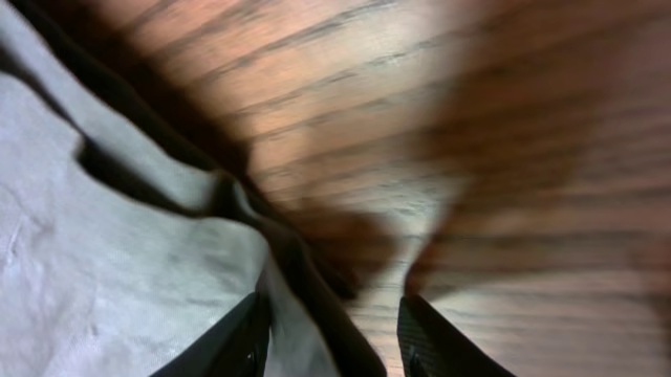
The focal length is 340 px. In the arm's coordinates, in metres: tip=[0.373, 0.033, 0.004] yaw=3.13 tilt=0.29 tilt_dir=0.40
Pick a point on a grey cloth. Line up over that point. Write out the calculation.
Grey cloth: at (131, 263)
Going straight down, the gripper lands at: (339, 290)
Error right in the image ≈ -0.080 m
Error up in the image ≈ -0.011 m, ignoring height (the point only appears above the landing spot because of the viewpoint)
Image right, in the arm's axes = (cos(yaw), sin(yaw)) = (cos(3.13), sin(3.13)) = (-1.000, 0.012)
Image up, in the arm's axes = (-sin(yaw), cos(yaw)) = (-0.012, -1.000)
Move = error right × image right + error up × image up = -0.080 × (-1.000, 0.012) + (-0.011) × (-0.012, -1.000) = (0.080, 0.010) m
Goal = tip + move = (0.373, 0.033) + (0.080, 0.010) = (0.453, 0.043) m
Length of the move = √(0.080² + 0.010²) = 0.081 m
Lined up already (within 0.02 m)? 0.081 ≥ 0.02, so no
